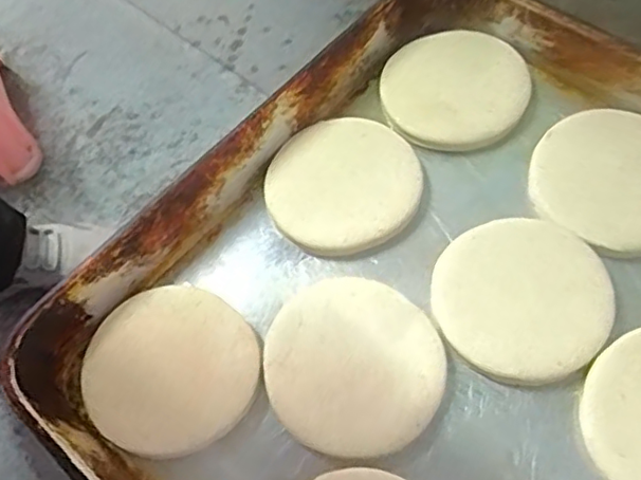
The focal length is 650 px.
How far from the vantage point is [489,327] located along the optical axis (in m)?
0.37

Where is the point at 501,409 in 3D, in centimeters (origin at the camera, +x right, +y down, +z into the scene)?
(9.9, 9.2, 35.3)

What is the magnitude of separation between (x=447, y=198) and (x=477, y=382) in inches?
4.95

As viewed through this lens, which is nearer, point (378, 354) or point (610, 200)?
point (378, 354)

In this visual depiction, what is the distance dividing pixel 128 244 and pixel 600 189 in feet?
0.97

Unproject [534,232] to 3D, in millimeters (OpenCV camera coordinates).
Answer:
(132, -5, 401)

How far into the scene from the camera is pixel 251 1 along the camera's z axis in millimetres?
1314

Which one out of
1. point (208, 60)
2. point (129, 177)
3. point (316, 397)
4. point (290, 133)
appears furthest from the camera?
point (208, 60)

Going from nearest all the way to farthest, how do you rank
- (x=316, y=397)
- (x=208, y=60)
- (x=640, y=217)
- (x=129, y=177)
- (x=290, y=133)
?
(x=316, y=397)
(x=640, y=217)
(x=290, y=133)
(x=129, y=177)
(x=208, y=60)

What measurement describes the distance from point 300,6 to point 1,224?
727mm

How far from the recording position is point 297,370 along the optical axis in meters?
0.36

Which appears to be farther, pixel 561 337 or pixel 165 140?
pixel 165 140

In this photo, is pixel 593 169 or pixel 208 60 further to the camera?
pixel 208 60

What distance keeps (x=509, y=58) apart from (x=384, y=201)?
0.518ft

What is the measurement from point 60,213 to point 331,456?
0.84m

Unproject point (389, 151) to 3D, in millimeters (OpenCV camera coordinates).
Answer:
(46, -59, 434)

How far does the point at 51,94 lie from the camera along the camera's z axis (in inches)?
47.47

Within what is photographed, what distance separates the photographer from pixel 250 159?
425mm

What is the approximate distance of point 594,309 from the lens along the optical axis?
1.220ft

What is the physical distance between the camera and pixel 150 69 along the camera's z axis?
4.058 feet

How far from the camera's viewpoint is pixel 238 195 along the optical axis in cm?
43.8

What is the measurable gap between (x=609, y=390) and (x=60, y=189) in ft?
3.12

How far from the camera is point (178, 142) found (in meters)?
1.11
